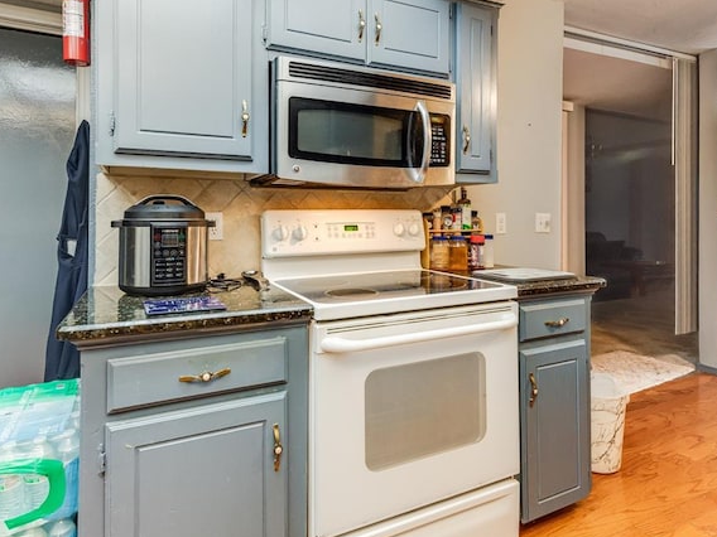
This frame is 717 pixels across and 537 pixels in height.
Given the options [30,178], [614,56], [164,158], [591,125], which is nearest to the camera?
[164,158]

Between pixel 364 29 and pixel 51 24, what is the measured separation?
1.73 m

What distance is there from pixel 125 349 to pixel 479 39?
6.04 ft

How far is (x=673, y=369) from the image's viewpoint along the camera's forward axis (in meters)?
3.66

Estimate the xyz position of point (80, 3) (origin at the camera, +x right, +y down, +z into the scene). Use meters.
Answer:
(-0.89, -0.85, 1.45)

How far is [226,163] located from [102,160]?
0.37 m

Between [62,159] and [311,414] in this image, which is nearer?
[311,414]

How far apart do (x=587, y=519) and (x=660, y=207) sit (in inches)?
113

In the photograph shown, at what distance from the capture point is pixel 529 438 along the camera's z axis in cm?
168

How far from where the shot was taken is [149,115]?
144 cm

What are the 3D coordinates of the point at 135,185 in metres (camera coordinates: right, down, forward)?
(-0.83, -0.31, 1.70)

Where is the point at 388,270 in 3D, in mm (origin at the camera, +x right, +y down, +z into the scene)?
(131, 8, 2065)

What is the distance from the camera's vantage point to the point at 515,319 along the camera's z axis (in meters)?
1.59

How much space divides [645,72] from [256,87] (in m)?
3.33

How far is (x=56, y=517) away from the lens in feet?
3.79

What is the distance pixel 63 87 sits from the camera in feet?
8.00

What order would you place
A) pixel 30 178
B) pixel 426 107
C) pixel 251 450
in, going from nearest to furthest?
1. pixel 251 450
2. pixel 426 107
3. pixel 30 178

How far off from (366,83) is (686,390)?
3.13 m

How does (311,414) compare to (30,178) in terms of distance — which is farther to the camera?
(30,178)

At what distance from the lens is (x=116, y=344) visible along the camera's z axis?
108 centimetres

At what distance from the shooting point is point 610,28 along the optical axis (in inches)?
120

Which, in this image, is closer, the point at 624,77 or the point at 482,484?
the point at 482,484

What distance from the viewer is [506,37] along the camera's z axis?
2462 millimetres
